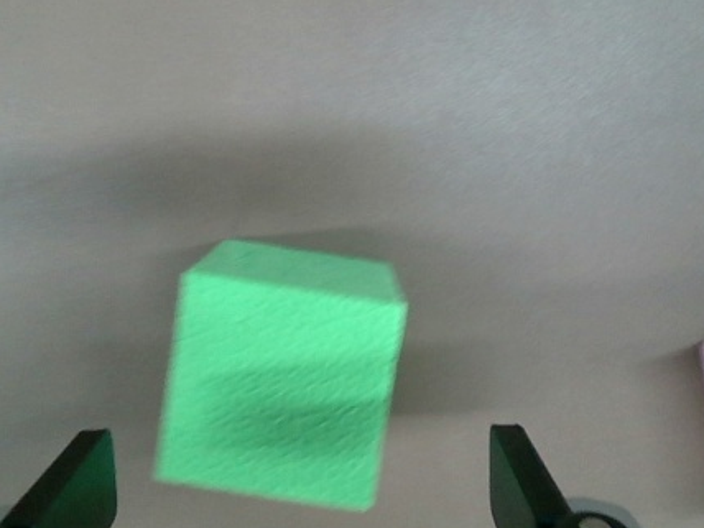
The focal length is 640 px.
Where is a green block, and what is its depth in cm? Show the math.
Pixel: (287, 344)
Edges: (174, 356), (390, 390)
Span in pixels = √((390 - 174)² + (390 - 356)²) = 219 px
Real span ≈ 6.0 cm
Distance from the camera = focal length · real span / span in pixels = 640 · 6.0 / 219 = 17.5 cm
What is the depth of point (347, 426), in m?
0.175
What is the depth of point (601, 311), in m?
0.229
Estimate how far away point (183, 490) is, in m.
0.239
